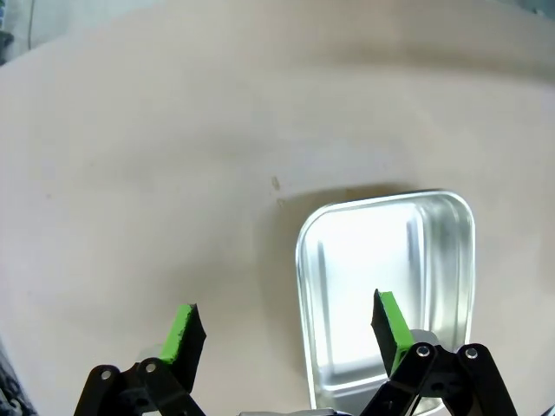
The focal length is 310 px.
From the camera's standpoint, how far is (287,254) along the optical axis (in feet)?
0.776

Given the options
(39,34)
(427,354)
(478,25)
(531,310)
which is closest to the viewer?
(427,354)

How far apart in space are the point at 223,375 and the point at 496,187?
301 millimetres

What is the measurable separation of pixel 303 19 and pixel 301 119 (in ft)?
0.283

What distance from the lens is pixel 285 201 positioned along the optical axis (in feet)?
0.763

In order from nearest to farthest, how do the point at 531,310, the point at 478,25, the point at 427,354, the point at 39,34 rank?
1. the point at 427,354
2. the point at 39,34
3. the point at 478,25
4. the point at 531,310

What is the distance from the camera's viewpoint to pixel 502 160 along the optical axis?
24.6cm

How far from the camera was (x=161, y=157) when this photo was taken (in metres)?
0.223

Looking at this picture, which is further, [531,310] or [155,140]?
[531,310]

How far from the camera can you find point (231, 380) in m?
0.243

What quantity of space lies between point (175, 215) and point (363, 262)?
0.491 feet

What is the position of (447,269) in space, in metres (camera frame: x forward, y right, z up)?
(0.228, 0.138, -0.046)

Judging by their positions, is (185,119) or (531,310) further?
(531,310)

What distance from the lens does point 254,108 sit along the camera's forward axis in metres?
0.225

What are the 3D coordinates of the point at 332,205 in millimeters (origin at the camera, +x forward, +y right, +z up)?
(228, 40, 5)

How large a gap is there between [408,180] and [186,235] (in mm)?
179

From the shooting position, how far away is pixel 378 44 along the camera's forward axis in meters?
0.227

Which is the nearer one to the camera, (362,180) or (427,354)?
(427,354)

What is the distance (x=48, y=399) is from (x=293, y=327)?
28.4 centimetres

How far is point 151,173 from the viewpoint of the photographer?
0.223 metres

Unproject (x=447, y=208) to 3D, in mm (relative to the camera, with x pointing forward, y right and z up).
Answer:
(217, 129, 3)

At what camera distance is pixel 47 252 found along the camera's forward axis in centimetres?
22.1

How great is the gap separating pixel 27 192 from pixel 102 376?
0.725 ft
